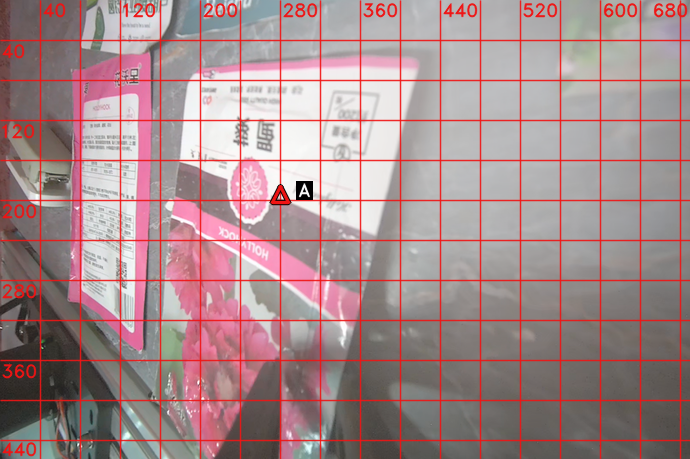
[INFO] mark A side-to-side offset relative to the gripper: Left: 9 millimetres.
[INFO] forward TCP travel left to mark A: 30 millimetres.
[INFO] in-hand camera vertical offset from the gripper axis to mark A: Up: 49 millimetres.
